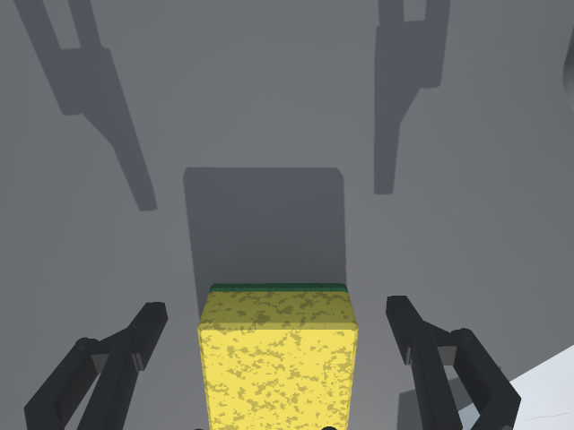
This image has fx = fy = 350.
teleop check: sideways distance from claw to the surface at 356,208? Right 3.7cm.
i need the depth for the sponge 15.7cm.
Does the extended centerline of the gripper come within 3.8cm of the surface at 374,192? No.
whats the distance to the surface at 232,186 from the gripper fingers 5.7cm.
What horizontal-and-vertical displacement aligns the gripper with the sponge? Right 0.1cm, then down 2.0cm.
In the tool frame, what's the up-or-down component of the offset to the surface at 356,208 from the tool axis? Up 3.7cm.
